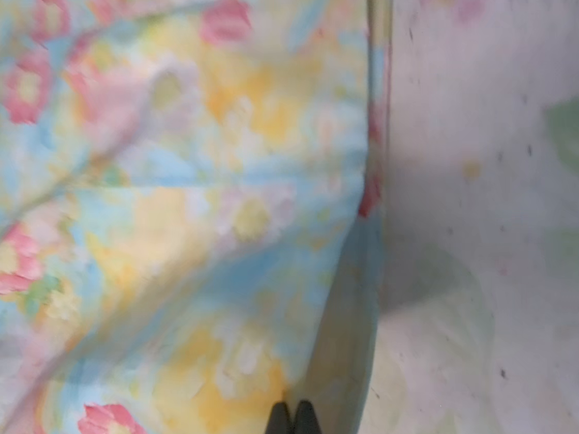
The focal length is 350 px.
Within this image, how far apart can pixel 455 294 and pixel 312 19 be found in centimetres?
13.5

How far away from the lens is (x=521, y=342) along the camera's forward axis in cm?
13.8

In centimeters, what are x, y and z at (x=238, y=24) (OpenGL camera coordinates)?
(-2.6, 9.1, -17.8)

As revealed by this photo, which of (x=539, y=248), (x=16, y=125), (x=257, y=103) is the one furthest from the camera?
(x=16, y=125)

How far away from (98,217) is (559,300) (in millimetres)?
227

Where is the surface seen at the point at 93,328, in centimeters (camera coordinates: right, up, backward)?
(-11.6, -6.3, -20.7)

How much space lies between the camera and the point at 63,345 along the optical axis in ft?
0.709

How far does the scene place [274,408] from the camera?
0.295 feet

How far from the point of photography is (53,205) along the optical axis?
0.704ft

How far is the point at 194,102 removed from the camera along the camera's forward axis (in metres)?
0.180

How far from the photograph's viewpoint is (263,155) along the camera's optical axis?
17.1 cm

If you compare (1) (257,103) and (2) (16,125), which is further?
(2) (16,125)

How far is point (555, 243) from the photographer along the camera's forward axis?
0.135m

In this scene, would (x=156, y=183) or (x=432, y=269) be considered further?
(x=156, y=183)

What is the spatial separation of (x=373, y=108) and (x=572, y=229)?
0.297ft

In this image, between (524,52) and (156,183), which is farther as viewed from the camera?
(156,183)

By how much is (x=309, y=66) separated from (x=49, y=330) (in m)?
0.219

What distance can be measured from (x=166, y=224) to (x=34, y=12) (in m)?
0.185

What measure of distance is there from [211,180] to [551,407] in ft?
0.558

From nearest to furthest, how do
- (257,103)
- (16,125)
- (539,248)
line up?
(539,248)
(257,103)
(16,125)

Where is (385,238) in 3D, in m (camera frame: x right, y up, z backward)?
(0.044, -0.009, -0.159)

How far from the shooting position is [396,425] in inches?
6.10

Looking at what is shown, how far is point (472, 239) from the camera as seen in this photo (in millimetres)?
146
